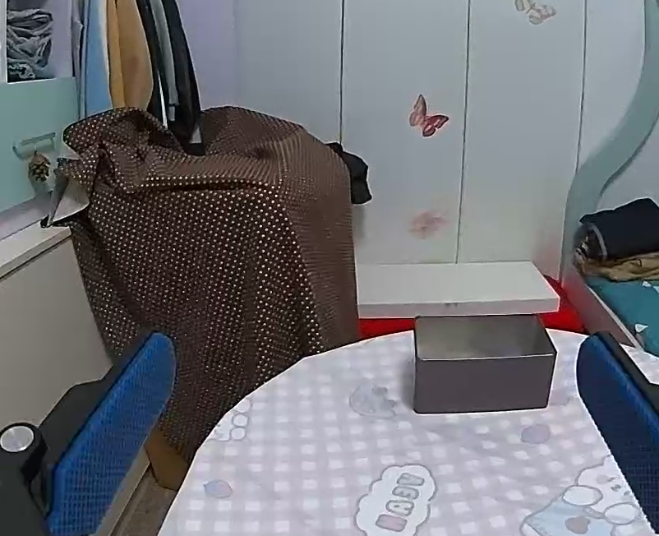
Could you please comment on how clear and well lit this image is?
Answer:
The scene is evenly lit and mostly clear, though fine details look a little soft.
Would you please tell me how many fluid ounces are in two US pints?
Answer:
Two US pints equal 32 US fluid ounces.
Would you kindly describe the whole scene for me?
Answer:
The photo shows an indoor room with a rounded table covered by a pale checked cloth, and an open grey box resting on it. Behind it are a large shape draped in brown dotted fabric, some hanging clothes and white panels with butterfly decorations. Blue textured gripper fingers show at both lower edges.
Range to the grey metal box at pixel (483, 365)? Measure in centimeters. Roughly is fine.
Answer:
48
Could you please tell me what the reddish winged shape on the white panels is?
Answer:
A butterfly decoration
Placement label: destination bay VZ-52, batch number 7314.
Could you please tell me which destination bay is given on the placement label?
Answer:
The destination bay given is VZ-52.
